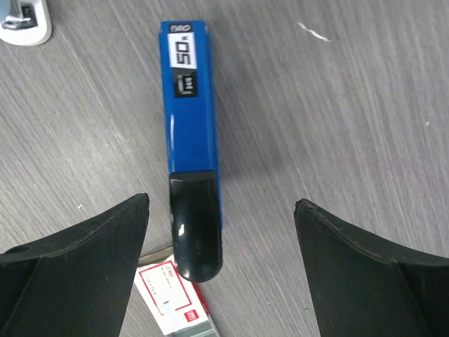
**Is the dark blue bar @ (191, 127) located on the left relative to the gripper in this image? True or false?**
true

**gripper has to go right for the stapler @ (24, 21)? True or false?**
false

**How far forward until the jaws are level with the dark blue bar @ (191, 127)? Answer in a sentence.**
Only counting the approach direction, the dark blue bar @ (191, 127) is forward of the fingertip plane by 0.03 m.

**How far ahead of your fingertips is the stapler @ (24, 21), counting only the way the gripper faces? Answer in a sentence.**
Measured along the approach axis, the fingertips are short of the stapler @ (24, 21) by 0.08 m.

